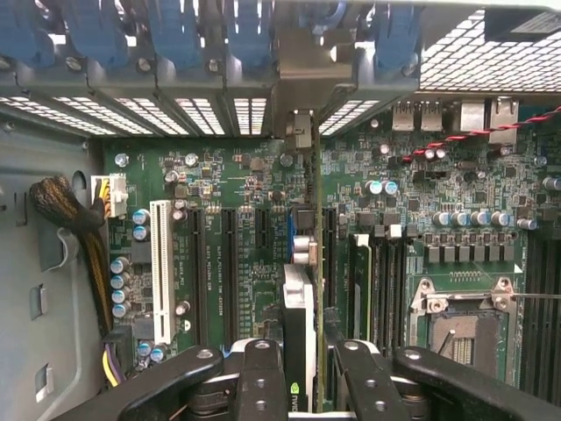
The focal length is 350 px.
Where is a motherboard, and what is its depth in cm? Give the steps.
Position in the image: (425, 230)
Edge pixels: (109, 234), (526, 251)
Size in the image = √((526 - 109)² + (251 - 234)²) = 417 px
Real size ≈ 27.5 cm
Distance from the camera = focal length · real size / size in the image = 350 · 27.5 / 417 = 23.1 cm
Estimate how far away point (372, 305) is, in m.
0.226
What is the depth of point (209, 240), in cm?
21.7
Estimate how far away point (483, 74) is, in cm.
15.7
